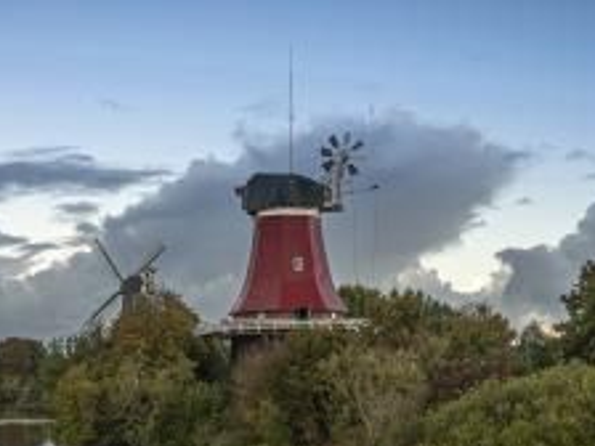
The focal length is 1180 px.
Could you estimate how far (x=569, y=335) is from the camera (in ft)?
183

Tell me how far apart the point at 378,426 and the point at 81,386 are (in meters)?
31.2

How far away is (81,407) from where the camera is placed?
57092 millimetres

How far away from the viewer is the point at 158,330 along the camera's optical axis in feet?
190

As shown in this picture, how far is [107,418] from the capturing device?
56594 millimetres

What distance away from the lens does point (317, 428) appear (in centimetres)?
3593

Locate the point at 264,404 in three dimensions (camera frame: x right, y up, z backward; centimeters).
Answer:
(-105, -573, -3696)

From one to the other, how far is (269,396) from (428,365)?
22.9 ft

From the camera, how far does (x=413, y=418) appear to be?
1062 inches

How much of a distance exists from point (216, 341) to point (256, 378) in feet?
71.8

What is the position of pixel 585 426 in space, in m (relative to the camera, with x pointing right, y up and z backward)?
(5.42, -3.83, -22.19)

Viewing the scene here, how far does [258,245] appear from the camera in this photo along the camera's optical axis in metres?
60.3

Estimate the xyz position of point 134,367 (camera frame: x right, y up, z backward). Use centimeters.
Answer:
(-755, -671, -5430)

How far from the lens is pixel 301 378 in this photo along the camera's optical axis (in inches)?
1424

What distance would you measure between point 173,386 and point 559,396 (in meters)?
29.0

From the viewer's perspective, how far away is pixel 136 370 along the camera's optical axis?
54173 millimetres
